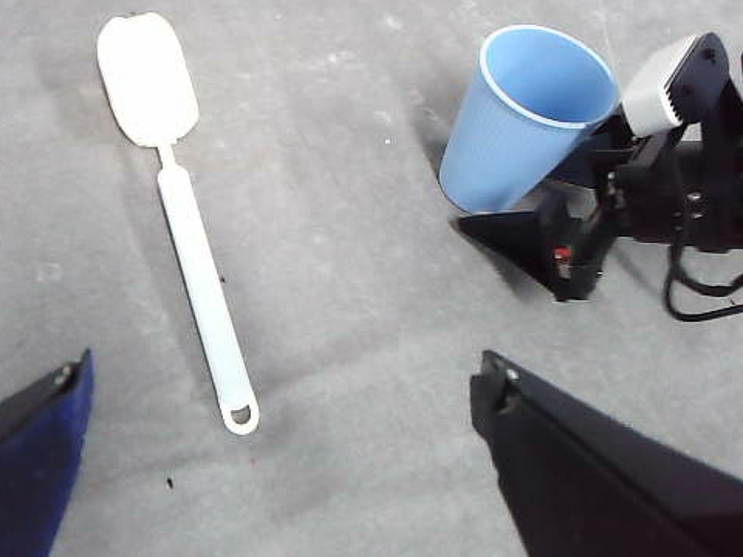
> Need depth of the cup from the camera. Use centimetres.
39
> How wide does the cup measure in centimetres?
7
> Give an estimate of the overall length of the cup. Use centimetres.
12
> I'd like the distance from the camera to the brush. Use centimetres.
42
